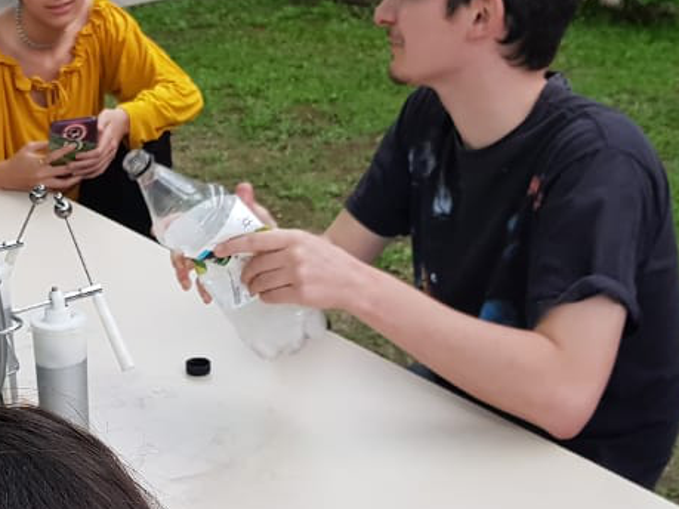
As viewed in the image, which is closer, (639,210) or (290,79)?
(639,210)

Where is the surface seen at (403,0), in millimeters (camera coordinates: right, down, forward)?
(86, -352, 2114)

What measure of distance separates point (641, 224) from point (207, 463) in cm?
60

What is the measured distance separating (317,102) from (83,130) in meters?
3.32

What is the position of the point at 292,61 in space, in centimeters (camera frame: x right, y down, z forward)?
(-21, -86, 670)

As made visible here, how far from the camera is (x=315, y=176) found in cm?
515

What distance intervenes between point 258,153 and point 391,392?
3.56 metres

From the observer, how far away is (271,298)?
6.05 feet

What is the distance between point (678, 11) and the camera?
7.01 meters

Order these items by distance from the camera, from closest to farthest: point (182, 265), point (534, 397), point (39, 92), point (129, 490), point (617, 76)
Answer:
point (129, 490), point (534, 397), point (182, 265), point (39, 92), point (617, 76)

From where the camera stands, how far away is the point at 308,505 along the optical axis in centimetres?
168

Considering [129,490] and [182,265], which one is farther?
[182,265]

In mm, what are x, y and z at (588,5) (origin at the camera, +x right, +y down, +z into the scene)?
(1139, -1162, 7229)

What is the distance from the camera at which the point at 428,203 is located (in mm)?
2231

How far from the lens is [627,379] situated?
2003mm

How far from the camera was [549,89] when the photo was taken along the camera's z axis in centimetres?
206

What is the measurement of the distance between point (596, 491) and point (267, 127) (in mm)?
4105

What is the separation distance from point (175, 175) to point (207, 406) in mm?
773

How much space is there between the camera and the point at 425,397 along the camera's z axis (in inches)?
75.8

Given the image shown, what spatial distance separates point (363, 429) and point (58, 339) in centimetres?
39

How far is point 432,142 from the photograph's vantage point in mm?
2225

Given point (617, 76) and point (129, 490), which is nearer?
point (129, 490)

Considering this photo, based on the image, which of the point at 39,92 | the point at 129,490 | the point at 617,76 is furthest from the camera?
the point at 617,76
